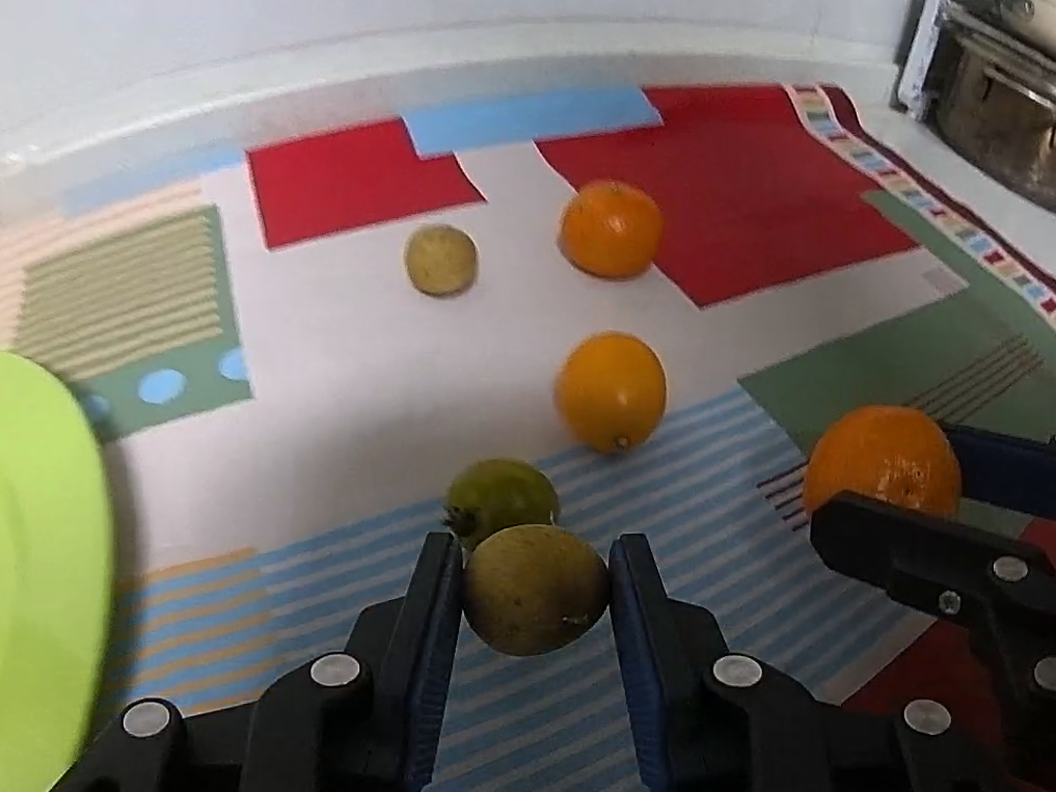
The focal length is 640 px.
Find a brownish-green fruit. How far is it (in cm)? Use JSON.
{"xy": [535, 591], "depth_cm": 11.0}
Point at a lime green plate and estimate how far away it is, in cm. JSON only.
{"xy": [23, 672], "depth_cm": 11.2}
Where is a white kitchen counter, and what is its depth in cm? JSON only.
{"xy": [930, 147], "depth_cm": 45.8}
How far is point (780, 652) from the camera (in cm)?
15.3
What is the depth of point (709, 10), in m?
0.388
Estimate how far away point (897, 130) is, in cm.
47.0
